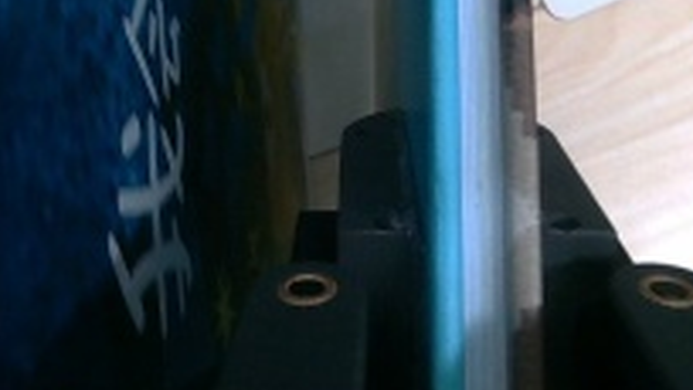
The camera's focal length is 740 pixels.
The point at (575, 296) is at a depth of 7.9 centimeters.
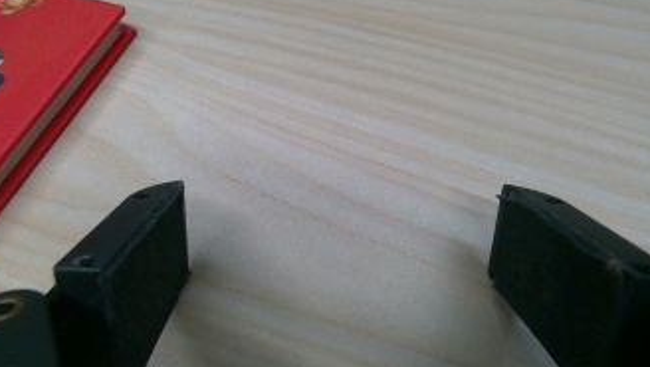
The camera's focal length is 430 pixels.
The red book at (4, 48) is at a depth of 11.7 centimeters.
